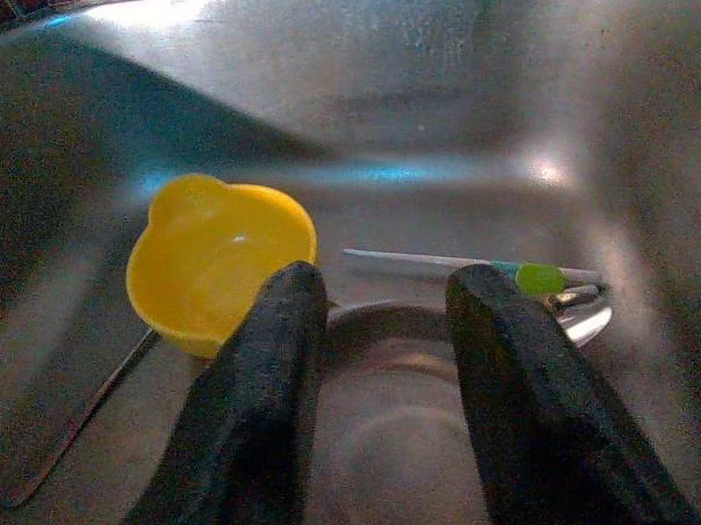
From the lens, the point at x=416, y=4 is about 25 centimeters away.
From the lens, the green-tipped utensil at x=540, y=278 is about 28 centimeters away.
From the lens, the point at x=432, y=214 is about 32 centimeters away.
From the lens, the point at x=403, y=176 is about 32 centimeters away.
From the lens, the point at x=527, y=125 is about 28 centimeters away.
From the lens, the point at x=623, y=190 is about 26 centimeters away.
